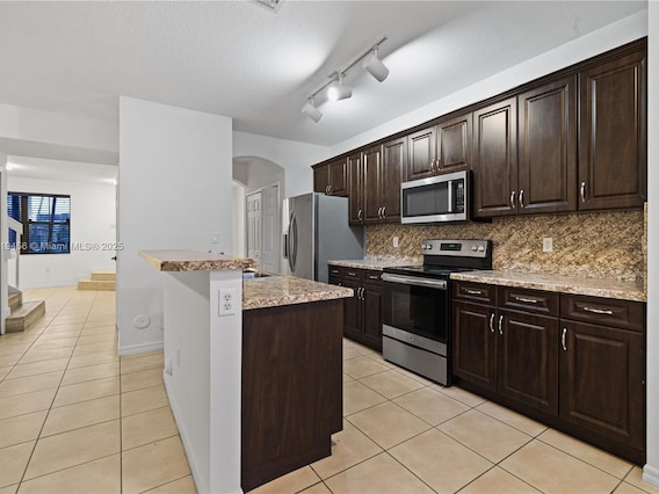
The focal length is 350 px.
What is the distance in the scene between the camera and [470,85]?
10.6ft

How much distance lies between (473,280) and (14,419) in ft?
10.5

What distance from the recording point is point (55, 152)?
4473mm

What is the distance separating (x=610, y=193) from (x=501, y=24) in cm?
132

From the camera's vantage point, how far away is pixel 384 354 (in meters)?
3.35

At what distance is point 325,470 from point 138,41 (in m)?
3.12

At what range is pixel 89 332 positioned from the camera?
4.57m

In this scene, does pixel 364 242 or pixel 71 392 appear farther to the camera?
pixel 364 242

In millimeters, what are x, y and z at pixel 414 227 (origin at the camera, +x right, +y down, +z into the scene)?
(970, -216, 3912)

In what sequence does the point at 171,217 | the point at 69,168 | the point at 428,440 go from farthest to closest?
the point at 69,168 → the point at 171,217 → the point at 428,440

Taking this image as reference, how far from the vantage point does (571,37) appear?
2.45 meters

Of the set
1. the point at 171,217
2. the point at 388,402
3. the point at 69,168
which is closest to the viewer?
the point at 388,402

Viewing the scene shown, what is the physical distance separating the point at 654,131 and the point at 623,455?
1666mm

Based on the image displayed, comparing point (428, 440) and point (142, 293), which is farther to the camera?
point (142, 293)

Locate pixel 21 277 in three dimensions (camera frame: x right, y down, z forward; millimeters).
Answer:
(-6828, 684, 8143)

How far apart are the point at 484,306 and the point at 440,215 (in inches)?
38.2

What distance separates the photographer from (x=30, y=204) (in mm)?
8210

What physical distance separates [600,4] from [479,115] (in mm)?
952

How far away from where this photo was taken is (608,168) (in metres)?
2.06

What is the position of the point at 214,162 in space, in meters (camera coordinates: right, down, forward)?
(-1.33, -0.98, 4.15)

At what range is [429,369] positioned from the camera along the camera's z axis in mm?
2834

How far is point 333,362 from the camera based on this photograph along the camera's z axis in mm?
1848

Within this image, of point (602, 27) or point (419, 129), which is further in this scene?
point (419, 129)
